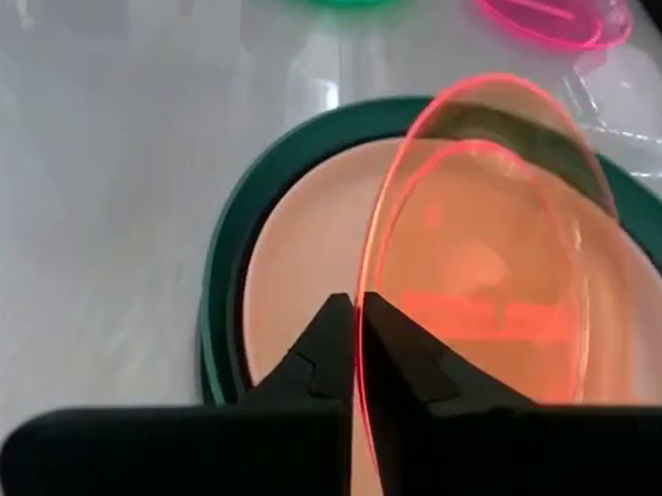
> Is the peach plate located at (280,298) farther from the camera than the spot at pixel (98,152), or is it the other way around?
The spot at pixel (98,152), I'd say.
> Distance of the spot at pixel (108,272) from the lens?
Estimated at 21.3 centimeters.
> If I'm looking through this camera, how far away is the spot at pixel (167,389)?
Looks like 19.0 centimeters.
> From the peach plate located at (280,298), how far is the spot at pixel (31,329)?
Just about 11.4 centimeters.
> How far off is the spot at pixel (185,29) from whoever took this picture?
The spot at pixel (185,29) sits about 32.8 centimeters away.
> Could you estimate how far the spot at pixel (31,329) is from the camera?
It's about 19.2 centimeters away.
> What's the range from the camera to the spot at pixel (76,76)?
28.1 centimeters from the camera.
